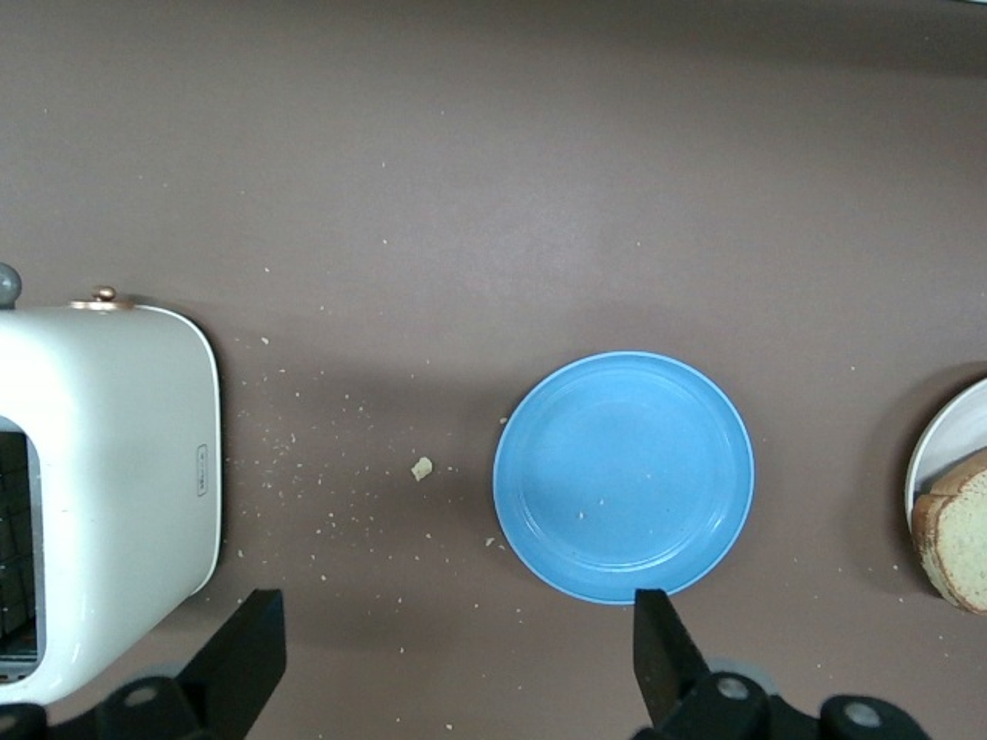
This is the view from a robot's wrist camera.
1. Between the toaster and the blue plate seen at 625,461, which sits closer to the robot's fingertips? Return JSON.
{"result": "toaster"}
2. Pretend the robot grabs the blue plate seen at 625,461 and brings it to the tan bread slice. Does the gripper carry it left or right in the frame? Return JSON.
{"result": "right"}
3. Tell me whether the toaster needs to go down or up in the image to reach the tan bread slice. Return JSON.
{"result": "down"}
